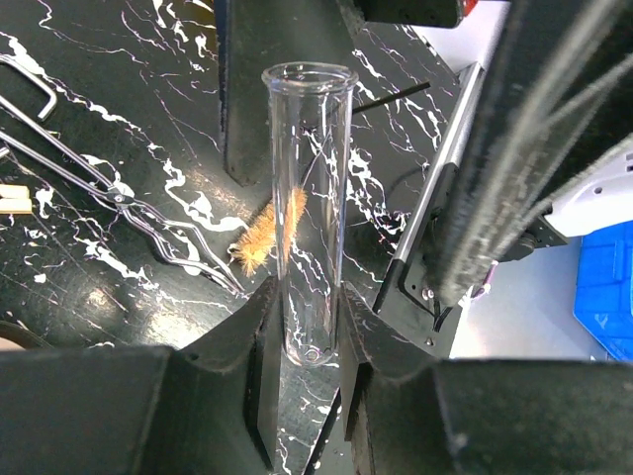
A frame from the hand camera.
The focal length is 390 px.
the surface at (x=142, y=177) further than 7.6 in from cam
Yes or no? yes
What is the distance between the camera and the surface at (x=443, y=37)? 58.6 cm
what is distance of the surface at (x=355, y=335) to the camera 9.1 cm
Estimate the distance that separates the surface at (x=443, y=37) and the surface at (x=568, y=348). 52.7 cm
